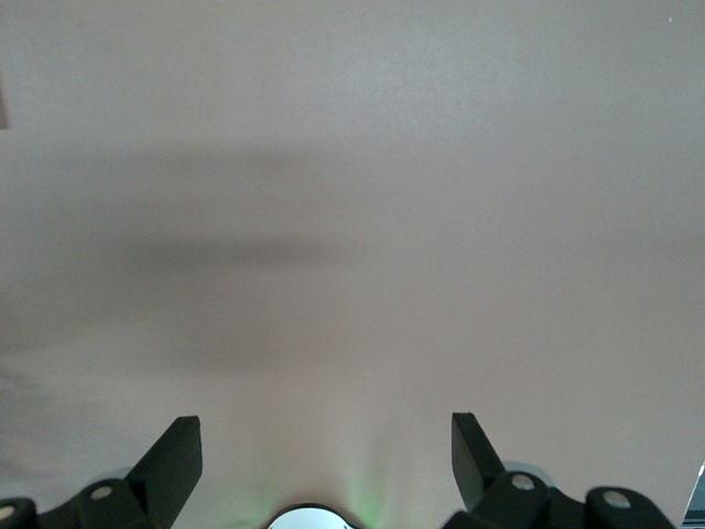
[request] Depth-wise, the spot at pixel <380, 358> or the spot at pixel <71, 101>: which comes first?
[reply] spot at pixel <71, 101>
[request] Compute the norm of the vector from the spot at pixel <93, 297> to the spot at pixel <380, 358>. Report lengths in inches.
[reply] 15.9
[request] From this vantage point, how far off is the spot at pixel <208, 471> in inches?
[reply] 26.5
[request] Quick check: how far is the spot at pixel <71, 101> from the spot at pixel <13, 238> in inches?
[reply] 7.7
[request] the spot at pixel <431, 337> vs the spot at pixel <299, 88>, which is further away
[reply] spot at pixel <431, 337>
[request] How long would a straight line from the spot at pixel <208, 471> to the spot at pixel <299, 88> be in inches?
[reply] 23.1
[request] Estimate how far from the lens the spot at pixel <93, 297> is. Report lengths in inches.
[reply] 22.4
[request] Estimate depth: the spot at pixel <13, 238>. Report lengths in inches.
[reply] 21.3
